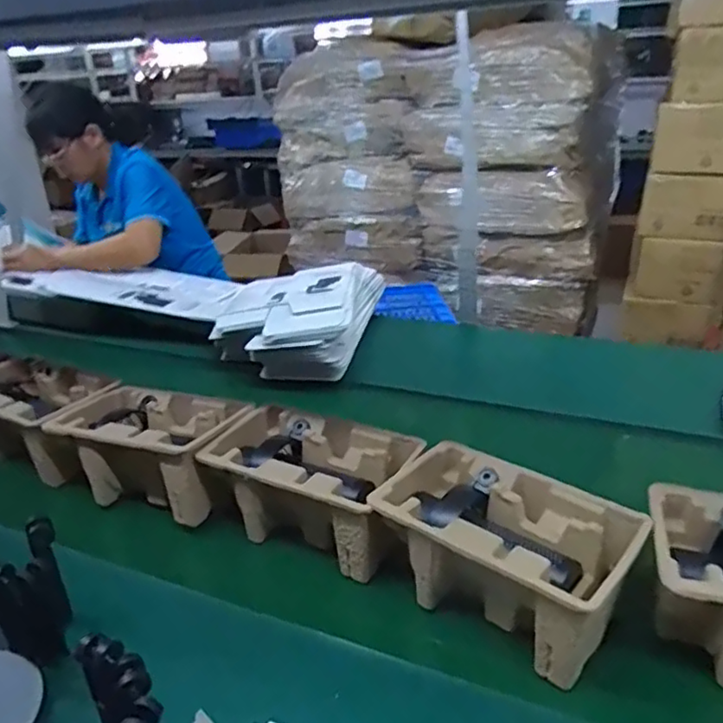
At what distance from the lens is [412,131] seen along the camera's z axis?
2.01 metres

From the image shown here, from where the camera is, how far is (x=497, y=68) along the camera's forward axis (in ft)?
6.00

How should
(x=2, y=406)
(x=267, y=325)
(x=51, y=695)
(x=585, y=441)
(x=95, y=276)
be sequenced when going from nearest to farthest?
1. (x=51, y=695)
2. (x=2, y=406)
3. (x=585, y=441)
4. (x=267, y=325)
5. (x=95, y=276)

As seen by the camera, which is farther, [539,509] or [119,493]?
[119,493]

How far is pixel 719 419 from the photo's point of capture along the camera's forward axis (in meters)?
0.89

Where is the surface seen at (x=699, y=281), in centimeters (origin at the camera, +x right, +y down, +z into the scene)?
(94.3, -22.3, 173.0)

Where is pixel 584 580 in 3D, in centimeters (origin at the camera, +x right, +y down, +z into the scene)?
(20.0, 19.7, 55.4)

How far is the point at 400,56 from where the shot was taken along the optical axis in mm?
1944

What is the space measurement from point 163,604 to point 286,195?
187.1 centimetres

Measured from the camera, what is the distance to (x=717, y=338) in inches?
67.38

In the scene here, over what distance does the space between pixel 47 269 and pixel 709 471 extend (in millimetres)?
1472

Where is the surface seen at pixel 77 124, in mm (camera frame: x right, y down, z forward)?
(-745, -622, 1618)

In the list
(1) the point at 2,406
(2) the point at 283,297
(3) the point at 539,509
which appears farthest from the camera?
(2) the point at 283,297

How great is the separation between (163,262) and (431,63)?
3.364 ft

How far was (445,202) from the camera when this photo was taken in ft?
6.57

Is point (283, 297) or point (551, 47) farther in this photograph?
point (551, 47)

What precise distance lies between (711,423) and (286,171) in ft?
5.70

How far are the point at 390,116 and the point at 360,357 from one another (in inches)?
45.08

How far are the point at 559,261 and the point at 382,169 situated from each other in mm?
657

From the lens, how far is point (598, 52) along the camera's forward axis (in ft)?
6.02

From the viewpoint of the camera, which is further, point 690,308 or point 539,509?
point 690,308

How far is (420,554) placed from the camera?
1.919 ft

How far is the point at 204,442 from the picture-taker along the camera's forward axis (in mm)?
700
